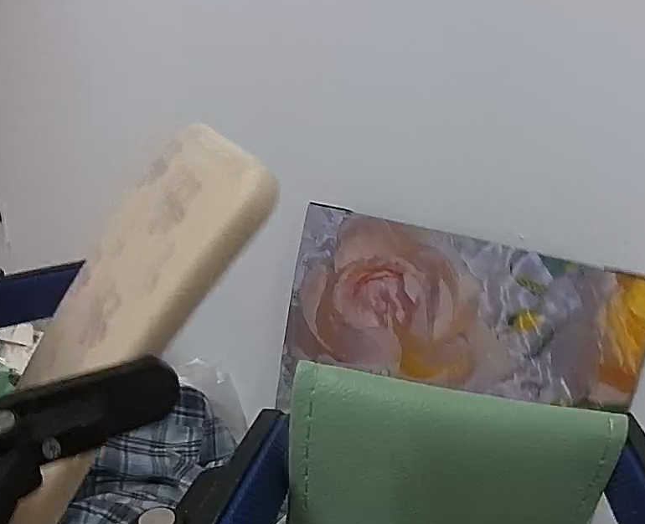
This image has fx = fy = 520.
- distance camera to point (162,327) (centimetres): 12.6
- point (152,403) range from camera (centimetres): 12.1
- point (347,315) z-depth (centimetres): 42.0
